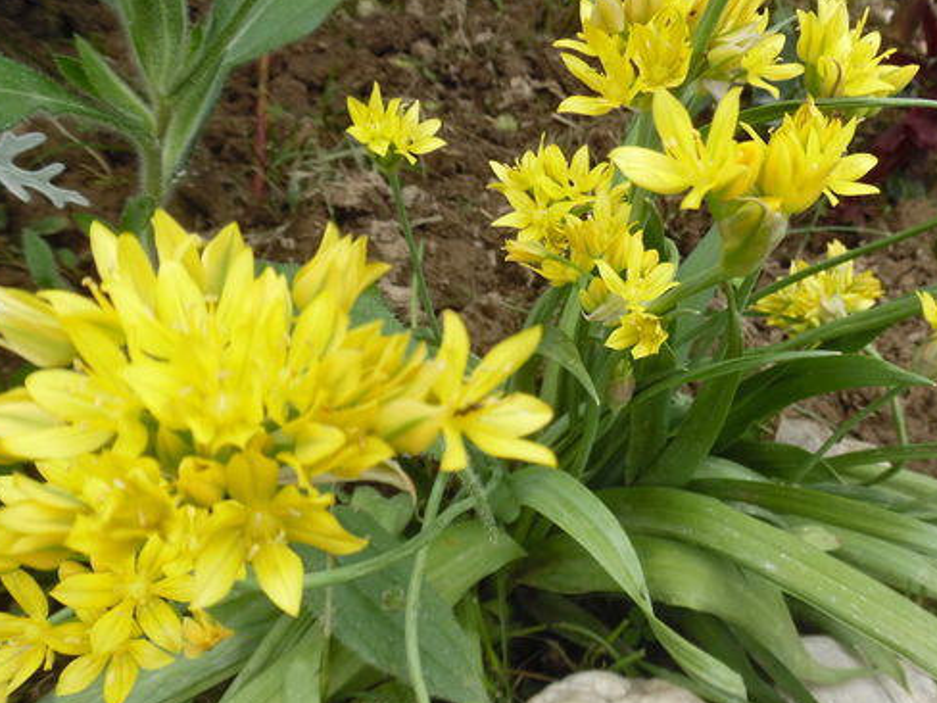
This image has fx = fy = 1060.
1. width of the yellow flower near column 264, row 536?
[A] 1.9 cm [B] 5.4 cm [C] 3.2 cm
A
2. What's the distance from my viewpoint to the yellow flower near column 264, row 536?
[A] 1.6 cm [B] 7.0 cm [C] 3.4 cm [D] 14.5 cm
D
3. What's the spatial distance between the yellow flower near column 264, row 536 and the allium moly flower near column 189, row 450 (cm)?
1.7 cm.
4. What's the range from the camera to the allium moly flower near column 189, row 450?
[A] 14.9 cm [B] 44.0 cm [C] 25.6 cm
A
